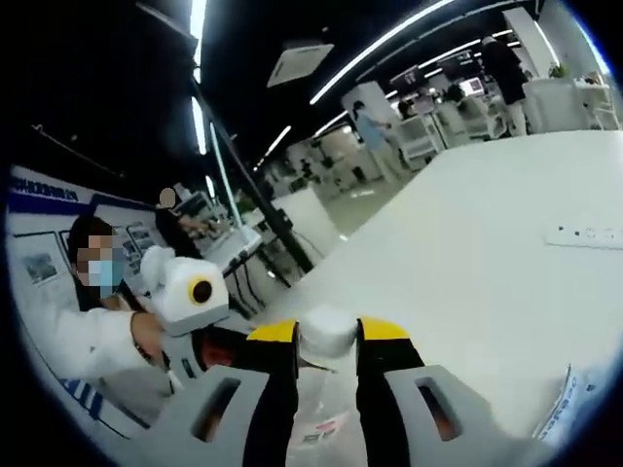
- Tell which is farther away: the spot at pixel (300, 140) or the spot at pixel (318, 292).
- the spot at pixel (300, 140)
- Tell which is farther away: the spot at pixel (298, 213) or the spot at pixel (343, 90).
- the spot at pixel (343, 90)
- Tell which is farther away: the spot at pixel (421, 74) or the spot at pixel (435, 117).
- the spot at pixel (435, 117)
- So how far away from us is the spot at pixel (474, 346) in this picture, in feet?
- around 0.5 ft
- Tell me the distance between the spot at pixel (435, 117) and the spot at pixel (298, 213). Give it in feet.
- around 8.9 ft
